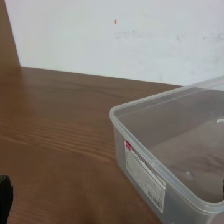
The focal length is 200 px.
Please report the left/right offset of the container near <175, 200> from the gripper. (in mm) right: 49 mm
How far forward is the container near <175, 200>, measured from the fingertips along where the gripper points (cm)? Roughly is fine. 7 cm
